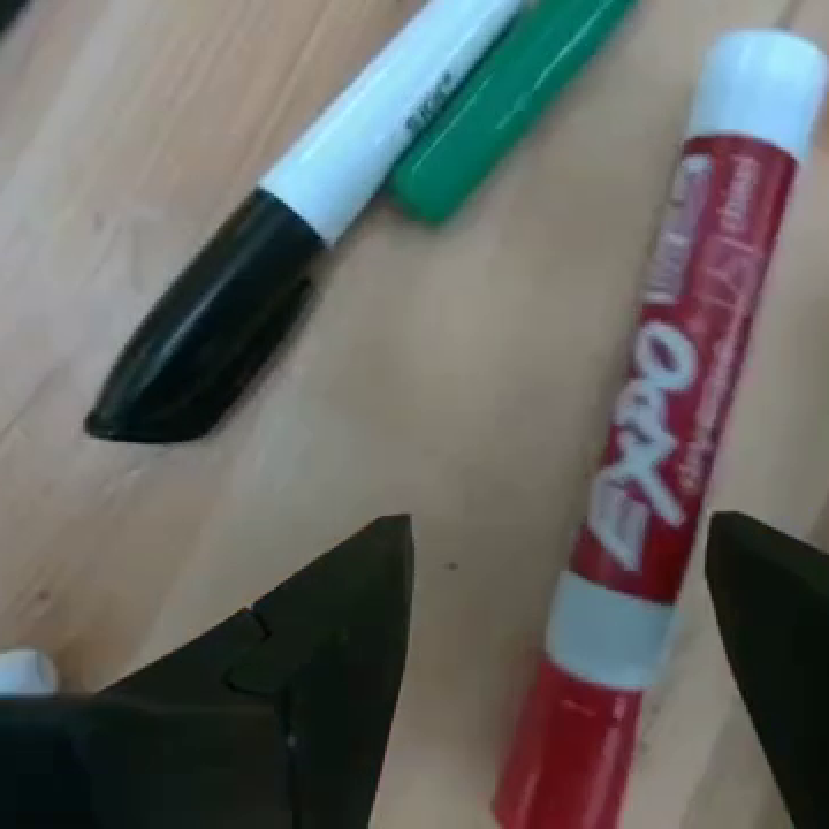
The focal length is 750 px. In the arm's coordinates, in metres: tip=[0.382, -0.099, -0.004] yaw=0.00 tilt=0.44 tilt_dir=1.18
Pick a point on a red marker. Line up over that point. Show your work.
Red marker: at (645, 530)
Going straight down, the gripper lands at: (569, 551)
Offset right in the image ≈ 0.008 m
Offset up in the image ≈ 0.004 m
Image right, in the arm's axes = (cos(yaw), sin(yaw)) = (cos(0.00), sin(0.00)) = (1.000, 0.000)
Image up, in the arm's axes = (-sin(yaw), cos(yaw)) = (0.000, 1.000)
Move = offset right · image right + offset up · image up = 0.008 · (1.000, 0.000) + 0.004 · (0.000, 1.000) = (0.008, 0.004) m
Target = tip + move = (0.382, -0.099) + (0.008, 0.004) = (0.390, -0.095) m
Length of the move = √(0.008² + 0.004²) = 0.009 m
Already lined up (within 0.02 m)? 0.009 < 0.02, so yes
